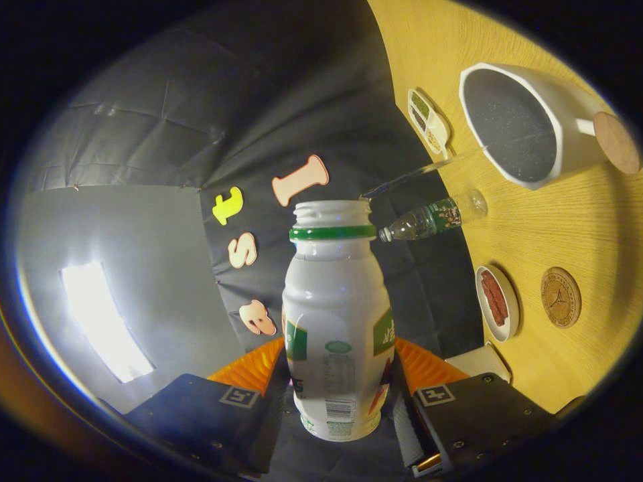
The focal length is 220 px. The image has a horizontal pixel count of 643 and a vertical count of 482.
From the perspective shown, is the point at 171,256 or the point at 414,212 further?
the point at 171,256

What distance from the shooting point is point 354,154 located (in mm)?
762

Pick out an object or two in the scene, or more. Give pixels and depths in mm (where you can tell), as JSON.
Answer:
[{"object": "wooden table", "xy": [583, 221]}, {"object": "cork disc", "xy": [616, 141]}, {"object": "thin clear stream", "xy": [423, 171]}, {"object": "white cup", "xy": [574, 126]}, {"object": "white compartment dish", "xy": [427, 121], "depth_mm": 364}, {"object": "round cork coaster", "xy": [560, 297]}]

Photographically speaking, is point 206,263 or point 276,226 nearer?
point 276,226

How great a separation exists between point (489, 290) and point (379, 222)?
18.08 inches

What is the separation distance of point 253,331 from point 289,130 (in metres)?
1.157

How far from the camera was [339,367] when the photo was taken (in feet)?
0.266

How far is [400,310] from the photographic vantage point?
27.77 inches

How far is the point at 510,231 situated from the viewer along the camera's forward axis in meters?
0.257

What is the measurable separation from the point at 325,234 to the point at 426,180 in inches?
27.87

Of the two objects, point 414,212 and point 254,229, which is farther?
point 254,229

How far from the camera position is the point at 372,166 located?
0.738 m

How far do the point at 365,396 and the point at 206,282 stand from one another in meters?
1.544

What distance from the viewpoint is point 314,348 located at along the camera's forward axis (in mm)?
83

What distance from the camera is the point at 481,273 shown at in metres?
0.393

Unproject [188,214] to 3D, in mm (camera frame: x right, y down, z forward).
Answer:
(-919, -215, 1306)

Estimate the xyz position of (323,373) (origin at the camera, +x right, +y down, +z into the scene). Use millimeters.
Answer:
(-1, 69, 83)

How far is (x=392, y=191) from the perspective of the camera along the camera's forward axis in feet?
2.355
